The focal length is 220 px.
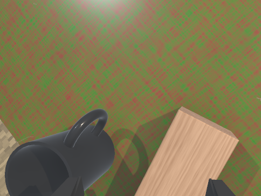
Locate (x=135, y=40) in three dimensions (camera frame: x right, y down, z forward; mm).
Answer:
(7, -68, 268)

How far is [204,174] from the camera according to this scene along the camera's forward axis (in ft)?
0.655

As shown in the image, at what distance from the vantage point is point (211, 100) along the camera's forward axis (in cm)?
24.4

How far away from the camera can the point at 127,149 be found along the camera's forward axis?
0.275 meters

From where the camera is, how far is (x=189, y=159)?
0.203 meters

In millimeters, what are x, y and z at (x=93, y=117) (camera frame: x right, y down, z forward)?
(-34, 19, 211)

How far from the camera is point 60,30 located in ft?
0.975

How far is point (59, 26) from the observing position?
297mm

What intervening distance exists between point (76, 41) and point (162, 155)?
0.589ft

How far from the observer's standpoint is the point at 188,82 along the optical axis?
0.251m

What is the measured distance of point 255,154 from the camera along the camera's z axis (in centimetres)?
23.1

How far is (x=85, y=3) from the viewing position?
28.6cm

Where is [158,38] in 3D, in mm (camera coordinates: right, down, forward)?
(34, -69, 260)
